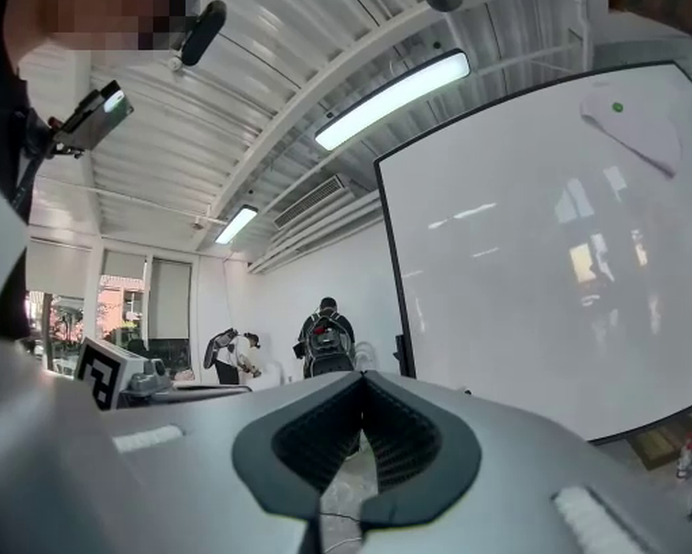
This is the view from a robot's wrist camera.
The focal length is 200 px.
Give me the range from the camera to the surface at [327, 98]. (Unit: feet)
4.2
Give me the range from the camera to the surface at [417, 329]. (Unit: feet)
1.6
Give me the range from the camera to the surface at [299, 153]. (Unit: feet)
6.0
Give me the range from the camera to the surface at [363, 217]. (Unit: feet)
8.7
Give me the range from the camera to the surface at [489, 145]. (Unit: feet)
1.3
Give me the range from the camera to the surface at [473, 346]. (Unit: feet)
1.3
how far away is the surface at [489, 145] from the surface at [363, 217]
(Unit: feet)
7.6
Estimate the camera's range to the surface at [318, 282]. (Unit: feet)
10.3
